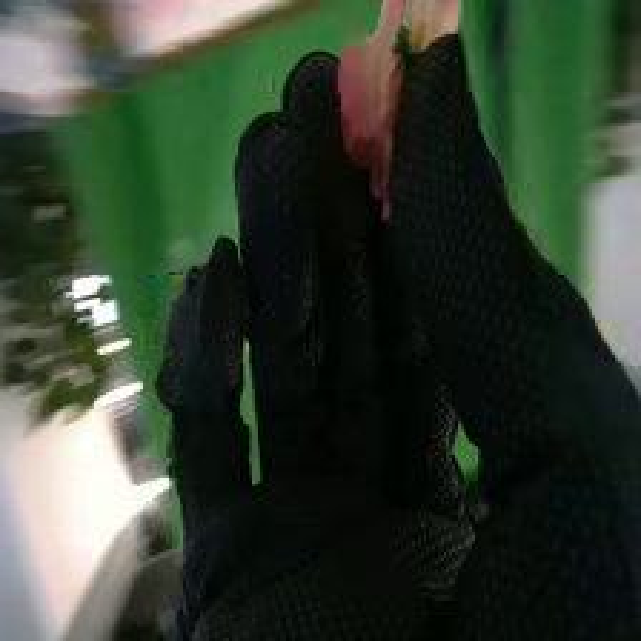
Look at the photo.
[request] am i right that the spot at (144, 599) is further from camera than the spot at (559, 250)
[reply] yes
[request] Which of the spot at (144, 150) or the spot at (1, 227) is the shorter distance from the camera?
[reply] spot at (144, 150)
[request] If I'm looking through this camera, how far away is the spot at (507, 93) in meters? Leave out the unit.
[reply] 1.21
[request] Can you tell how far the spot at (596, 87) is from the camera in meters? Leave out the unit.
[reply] 1.19
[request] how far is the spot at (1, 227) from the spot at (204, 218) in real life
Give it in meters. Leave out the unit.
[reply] 1.89
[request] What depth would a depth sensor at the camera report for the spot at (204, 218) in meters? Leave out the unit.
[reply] 1.24
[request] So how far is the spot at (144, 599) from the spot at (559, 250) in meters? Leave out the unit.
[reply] 3.50
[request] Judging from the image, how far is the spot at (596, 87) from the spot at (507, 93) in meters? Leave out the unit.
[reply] 0.32
